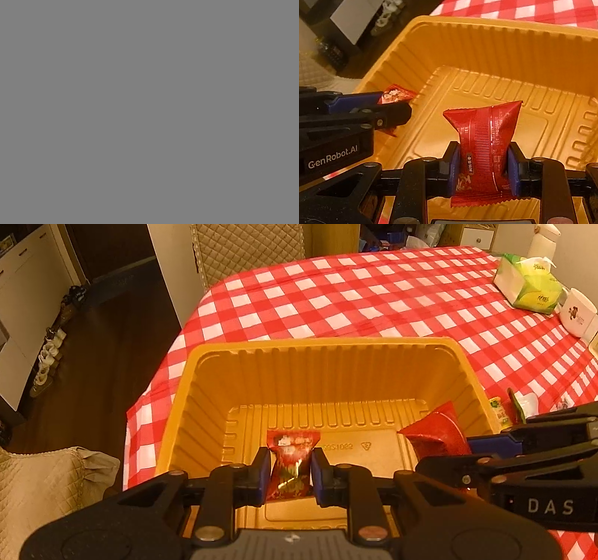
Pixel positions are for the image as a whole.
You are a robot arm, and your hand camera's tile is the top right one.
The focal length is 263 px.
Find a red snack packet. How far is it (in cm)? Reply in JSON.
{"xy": [483, 133], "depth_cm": 12.9}
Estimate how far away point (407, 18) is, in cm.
202.0
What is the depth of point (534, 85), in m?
0.28
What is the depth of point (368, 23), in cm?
207.6
